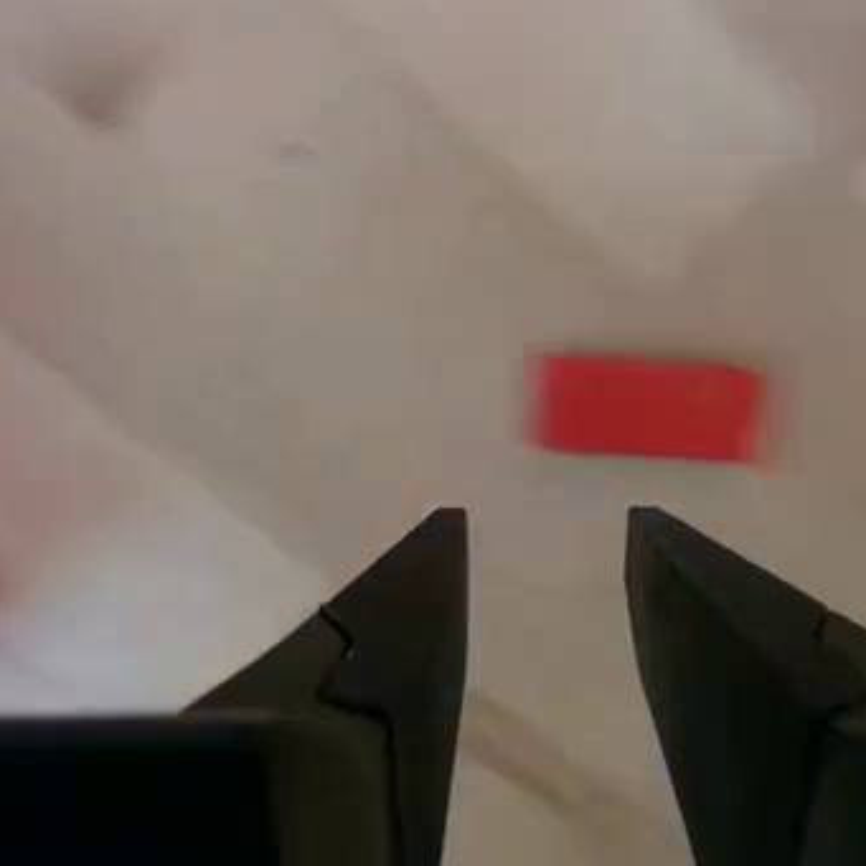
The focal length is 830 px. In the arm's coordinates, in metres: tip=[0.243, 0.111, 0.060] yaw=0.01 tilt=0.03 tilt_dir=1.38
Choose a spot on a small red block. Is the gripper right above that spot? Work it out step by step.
Small red block: pixel (648, 405)
Spot straight below the gripper: (528, 384)
Offset right in the image ≈ 0.026 m
Offset up in the image ≈ -0.004 m
Image right, in the arm's axes = (cos(yaw), sin(yaw)) = (cos(0.01), sin(0.01)) = (1.000, 0.010)
Image up, in the arm's axes = (-sin(yaw), cos(yaw)) = (-0.010, 1.000)
Move = offset right × image right + offset up × image up = 0.026 × (1.000, 0.010) + (-0.004) × (-0.010, 1.000) = (0.026, -0.004) m
Goal = tip + move = (0.243, 0.111) + (0.026, -0.004) = (0.269, 0.107) m
Distance to move = √(0.026² + (-0.004)²) = 0.026 m
Lined up (within 0.02 m)? 0.026 ≥ 0.02, so no
